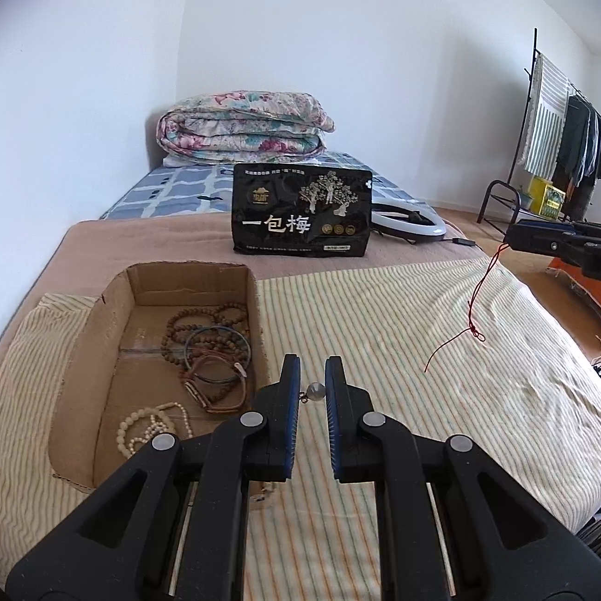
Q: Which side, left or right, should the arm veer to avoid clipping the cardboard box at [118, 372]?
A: Right.
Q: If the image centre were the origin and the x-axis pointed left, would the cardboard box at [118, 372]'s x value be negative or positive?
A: Positive.
